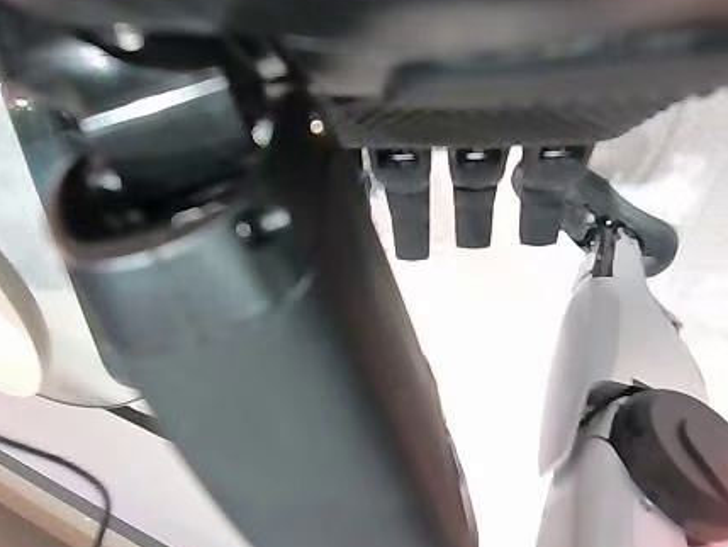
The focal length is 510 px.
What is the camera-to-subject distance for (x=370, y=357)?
0.061 metres

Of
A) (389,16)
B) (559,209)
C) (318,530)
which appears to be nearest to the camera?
(389,16)

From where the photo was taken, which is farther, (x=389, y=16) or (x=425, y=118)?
(x=425, y=118)

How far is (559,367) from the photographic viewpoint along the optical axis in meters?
0.325

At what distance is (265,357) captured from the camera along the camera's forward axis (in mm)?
55

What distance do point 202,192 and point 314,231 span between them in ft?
0.041

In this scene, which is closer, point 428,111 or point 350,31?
point 350,31

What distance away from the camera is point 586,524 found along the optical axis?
0.214m

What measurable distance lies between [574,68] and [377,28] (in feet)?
0.065

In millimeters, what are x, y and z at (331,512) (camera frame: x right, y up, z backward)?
(-4, -30, -65)

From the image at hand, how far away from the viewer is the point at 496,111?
68 mm

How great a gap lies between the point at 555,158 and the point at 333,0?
0.103 meters

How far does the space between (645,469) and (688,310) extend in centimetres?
44.7

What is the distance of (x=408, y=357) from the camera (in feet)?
0.225

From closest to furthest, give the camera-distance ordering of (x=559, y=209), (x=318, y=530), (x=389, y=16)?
1. (x=389, y=16)
2. (x=318, y=530)
3. (x=559, y=209)

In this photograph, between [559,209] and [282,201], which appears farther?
[559,209]

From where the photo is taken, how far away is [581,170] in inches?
5.47

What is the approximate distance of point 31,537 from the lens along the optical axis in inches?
49.17

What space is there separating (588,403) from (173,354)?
0.279 meters

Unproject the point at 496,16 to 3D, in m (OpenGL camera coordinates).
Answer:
(0.012, 0.023, -0.045)

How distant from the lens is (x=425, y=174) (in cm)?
15.2

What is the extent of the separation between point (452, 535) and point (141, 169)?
0.212ft

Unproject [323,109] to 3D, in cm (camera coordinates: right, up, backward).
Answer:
(-0.5, 2.0, -6.4)
